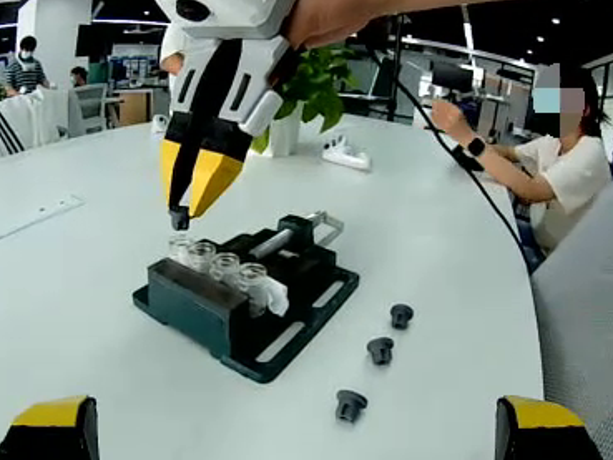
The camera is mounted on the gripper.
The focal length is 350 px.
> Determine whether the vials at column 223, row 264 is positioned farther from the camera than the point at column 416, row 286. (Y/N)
N
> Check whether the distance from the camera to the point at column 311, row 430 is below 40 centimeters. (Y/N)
Y
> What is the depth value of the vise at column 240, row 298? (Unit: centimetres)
Depth: 20.5 centimeters.
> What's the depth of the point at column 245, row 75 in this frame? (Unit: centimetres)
20.6 centimeters or so.
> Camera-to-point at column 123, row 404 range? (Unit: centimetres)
Around 16.4 centimeters.
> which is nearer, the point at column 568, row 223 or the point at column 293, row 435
It's the point at column 293, row 435.
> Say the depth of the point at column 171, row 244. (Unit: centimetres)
23.7 centimeters.
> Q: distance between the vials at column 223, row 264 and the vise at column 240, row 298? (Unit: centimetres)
That's roughly 3.2 centimeters.
